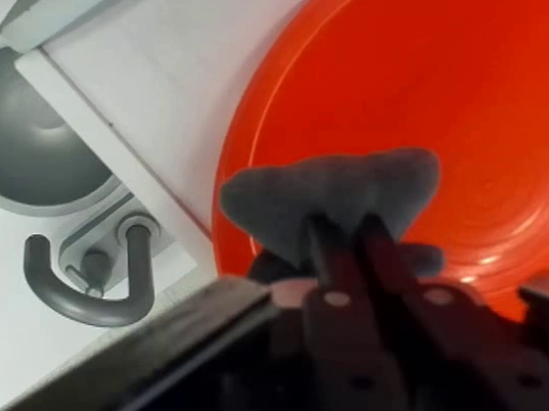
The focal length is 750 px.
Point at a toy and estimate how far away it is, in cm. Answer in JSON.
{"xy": [327, 189], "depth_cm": 17.3}
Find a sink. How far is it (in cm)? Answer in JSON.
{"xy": [26, 121], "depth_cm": 64.7}
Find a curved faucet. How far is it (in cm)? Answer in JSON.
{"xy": [92, 301], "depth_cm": 51.2}
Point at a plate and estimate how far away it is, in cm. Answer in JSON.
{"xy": [516, 45], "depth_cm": 22.9}
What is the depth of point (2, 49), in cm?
59.5
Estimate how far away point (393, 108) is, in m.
0.235
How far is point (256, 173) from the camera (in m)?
0.187
